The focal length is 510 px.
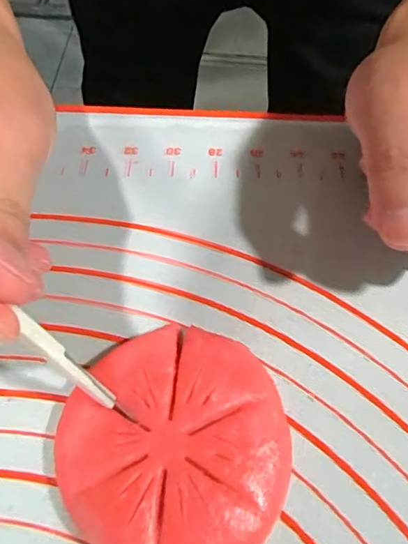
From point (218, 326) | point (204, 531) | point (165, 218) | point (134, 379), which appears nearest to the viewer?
point (204, 531)

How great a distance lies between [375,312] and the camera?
0.20m

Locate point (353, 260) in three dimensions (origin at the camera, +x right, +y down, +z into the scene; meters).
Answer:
(0.062, -0.005, 0.208)

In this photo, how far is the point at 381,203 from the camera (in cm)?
15.9

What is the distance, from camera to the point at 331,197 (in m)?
0.22

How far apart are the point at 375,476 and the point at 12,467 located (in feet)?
0.38

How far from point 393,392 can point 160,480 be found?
0.09 meters

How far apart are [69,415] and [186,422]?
0.04 metres

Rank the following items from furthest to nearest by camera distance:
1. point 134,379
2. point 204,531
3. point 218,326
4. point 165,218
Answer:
1. point 165,218
2. point 218,326
3. point 134,379
4. point 204,531

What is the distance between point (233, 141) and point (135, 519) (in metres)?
0.16

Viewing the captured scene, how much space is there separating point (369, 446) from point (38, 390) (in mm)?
113

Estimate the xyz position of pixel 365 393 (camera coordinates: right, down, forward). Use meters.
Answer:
(0.057, 0.042, 0.182)

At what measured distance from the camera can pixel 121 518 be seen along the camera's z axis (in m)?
0.15

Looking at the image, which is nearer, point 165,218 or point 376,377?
point 376,377

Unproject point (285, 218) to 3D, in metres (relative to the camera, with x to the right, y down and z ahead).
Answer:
(0.035, -0.023, 0.218)

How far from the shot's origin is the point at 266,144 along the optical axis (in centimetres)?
24.0

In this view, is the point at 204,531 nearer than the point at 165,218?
Yes

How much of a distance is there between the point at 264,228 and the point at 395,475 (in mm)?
102

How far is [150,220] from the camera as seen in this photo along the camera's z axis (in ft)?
0.72

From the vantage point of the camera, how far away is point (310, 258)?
0.687 feet

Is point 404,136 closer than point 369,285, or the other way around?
point 404,136

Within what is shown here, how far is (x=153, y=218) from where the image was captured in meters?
0.22

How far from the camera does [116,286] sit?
0.20 meters
